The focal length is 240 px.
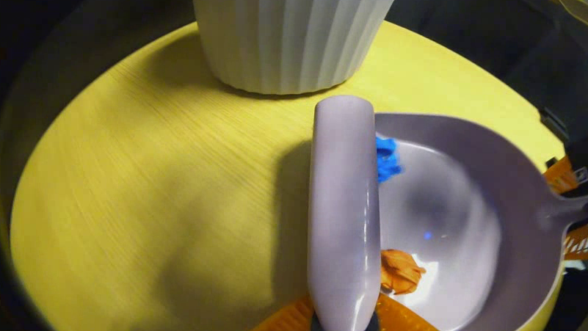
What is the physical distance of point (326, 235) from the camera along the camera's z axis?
108 millimetres

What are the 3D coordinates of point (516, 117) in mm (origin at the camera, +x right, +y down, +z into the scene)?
(354, -106, 248)

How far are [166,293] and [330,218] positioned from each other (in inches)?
6.74

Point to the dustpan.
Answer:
(459, 242)

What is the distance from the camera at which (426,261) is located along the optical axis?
0.155 metres

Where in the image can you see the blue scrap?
[387, 159]

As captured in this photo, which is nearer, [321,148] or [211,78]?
[321,148]

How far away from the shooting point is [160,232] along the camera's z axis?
0.183 m

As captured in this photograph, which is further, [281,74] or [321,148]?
[281,74]

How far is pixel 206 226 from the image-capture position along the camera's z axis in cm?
18.5

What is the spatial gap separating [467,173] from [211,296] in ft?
0.885

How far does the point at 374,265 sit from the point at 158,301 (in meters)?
0.193

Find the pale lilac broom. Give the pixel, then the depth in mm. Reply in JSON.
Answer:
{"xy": [345, 212], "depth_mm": 111}

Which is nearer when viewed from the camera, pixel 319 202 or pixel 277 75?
pixel 319 202

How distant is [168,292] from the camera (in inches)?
6.17

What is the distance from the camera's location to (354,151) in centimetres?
12.6

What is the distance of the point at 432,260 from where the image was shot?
15.4 cm

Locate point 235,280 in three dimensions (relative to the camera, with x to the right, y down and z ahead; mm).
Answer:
(-51, 101, 162)

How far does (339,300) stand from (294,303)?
0.037 m

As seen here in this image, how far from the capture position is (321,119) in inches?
5.53
